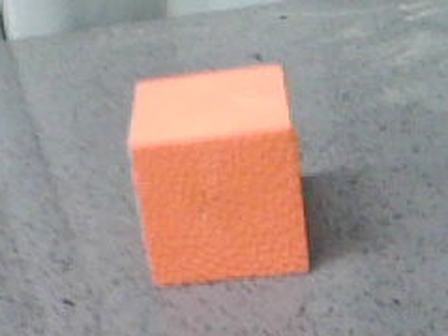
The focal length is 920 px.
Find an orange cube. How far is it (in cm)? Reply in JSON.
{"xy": [214, 143], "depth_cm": 31.9}
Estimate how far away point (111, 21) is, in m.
0.692
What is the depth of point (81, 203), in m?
0.424
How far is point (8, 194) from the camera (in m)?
0.447
